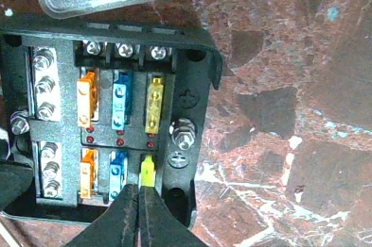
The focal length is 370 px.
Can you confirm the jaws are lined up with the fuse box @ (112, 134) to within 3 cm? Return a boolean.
True
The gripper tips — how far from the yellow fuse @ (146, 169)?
Approx. 1.3 cm
